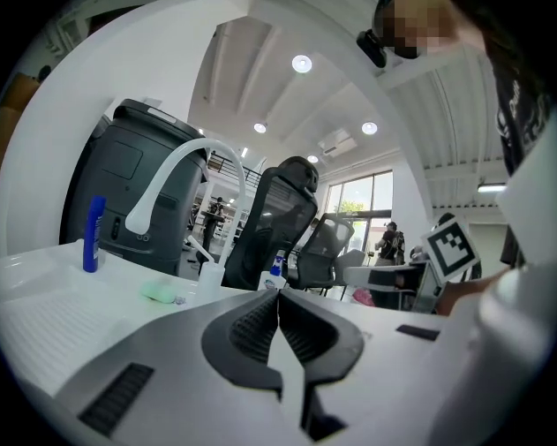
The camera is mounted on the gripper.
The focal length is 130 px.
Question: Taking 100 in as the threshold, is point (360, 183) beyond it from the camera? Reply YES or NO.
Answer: YES

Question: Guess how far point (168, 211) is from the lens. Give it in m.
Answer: That's 0.455 m.

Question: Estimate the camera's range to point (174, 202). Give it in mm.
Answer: It's roughly 472 mm from the lens.

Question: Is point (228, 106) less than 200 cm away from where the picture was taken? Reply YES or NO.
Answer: NO

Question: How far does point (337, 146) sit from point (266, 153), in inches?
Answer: Looks like 122.7 in.

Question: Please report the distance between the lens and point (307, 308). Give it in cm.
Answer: Approximately 7.3 cm.

